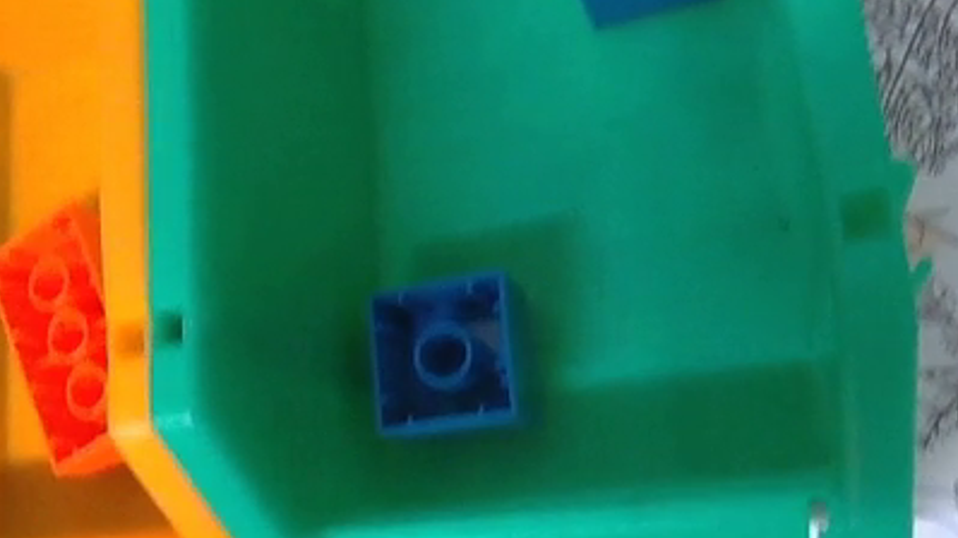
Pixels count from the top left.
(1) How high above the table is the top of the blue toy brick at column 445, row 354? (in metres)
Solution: 0.028 m
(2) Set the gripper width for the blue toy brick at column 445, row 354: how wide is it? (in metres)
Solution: 0.032 m
